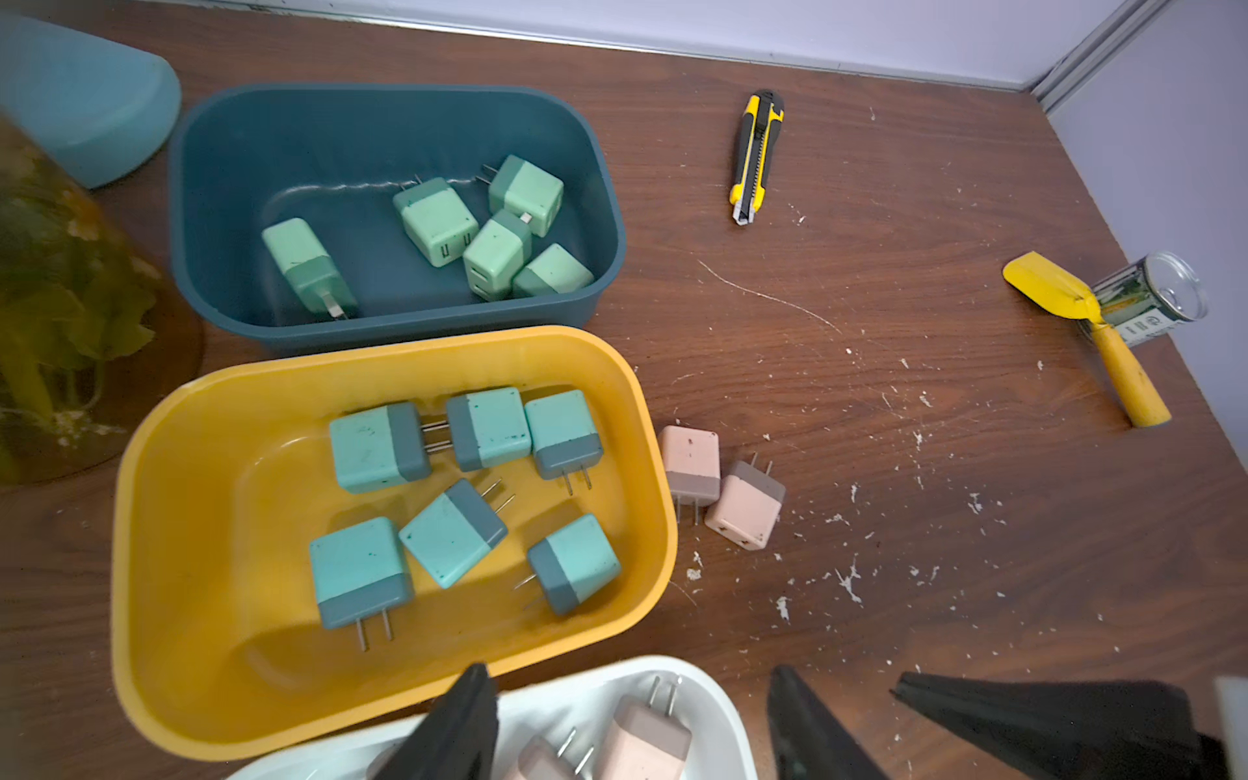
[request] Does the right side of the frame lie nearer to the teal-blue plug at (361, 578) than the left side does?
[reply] No
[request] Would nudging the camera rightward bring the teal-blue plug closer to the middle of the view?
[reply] No
